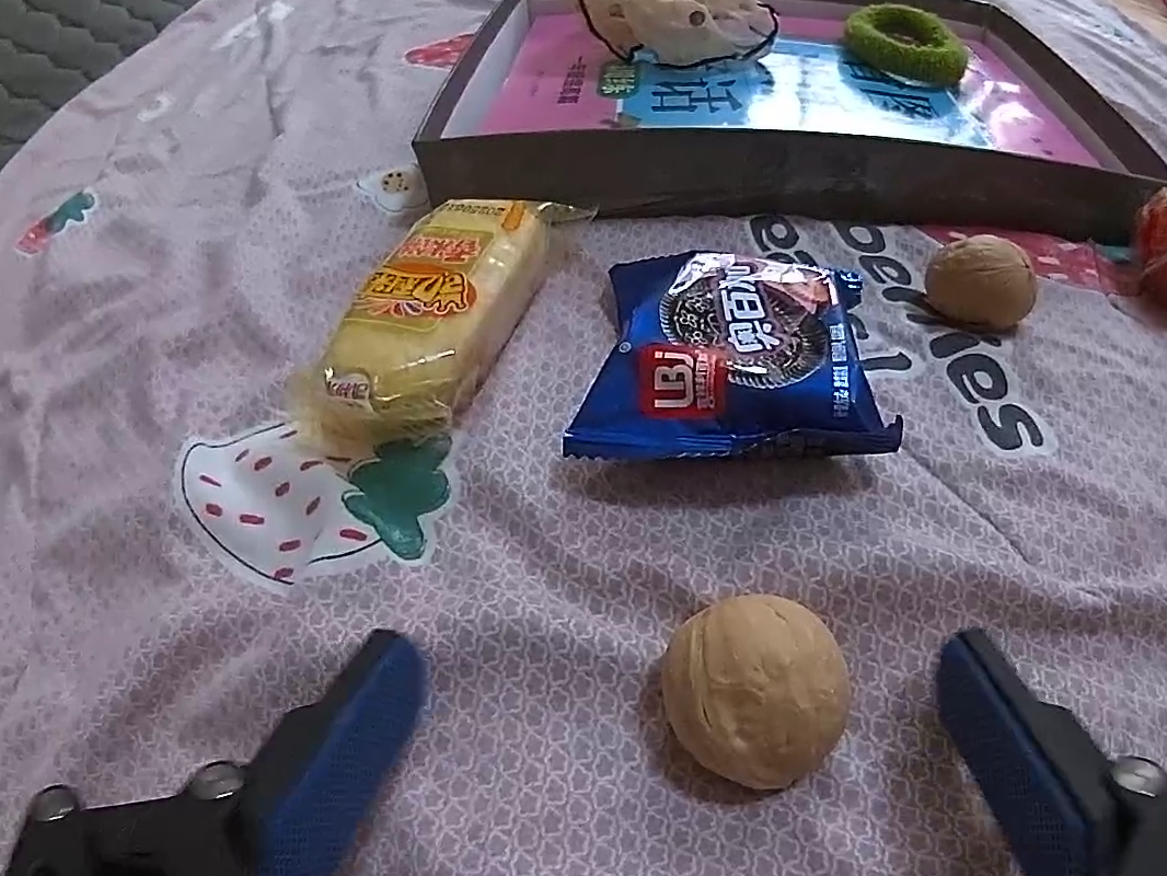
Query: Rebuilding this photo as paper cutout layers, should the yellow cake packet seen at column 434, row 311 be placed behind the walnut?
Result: yes
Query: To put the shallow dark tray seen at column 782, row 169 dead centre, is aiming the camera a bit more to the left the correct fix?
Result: no
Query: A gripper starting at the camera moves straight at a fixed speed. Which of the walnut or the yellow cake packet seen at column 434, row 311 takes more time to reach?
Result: the yellow cake packet
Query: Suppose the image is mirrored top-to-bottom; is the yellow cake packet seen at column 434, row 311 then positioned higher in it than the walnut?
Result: no
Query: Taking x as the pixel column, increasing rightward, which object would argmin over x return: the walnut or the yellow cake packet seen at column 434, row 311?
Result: the yellow cake packet
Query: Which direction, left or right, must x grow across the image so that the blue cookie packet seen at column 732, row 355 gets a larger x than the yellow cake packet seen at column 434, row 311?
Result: right
